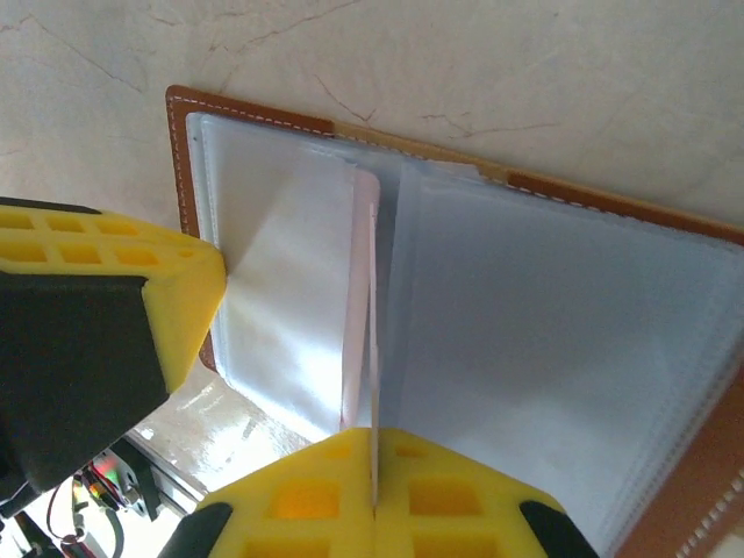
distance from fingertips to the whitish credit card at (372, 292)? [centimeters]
~3.7 centimeters
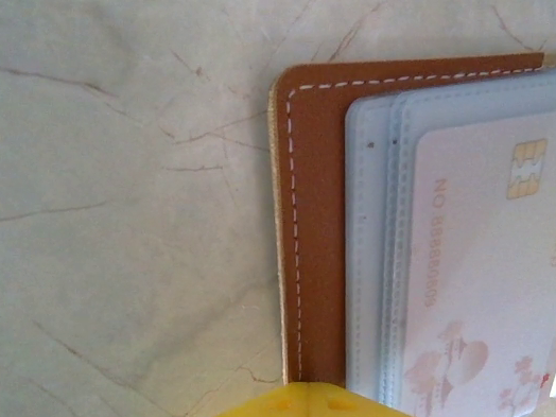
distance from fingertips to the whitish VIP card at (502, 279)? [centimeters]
~5.1 centimeters
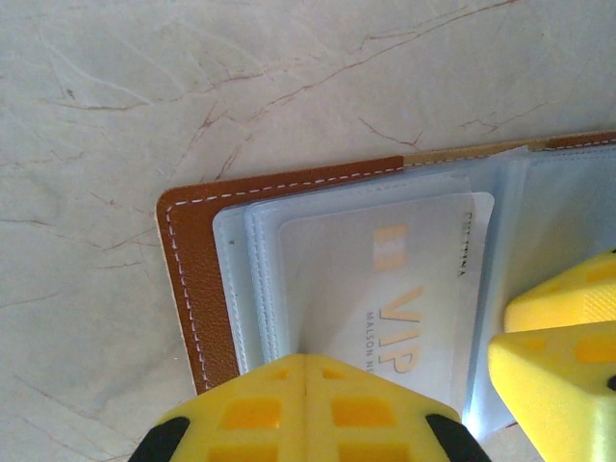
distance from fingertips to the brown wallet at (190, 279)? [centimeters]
~3.7 centimeters
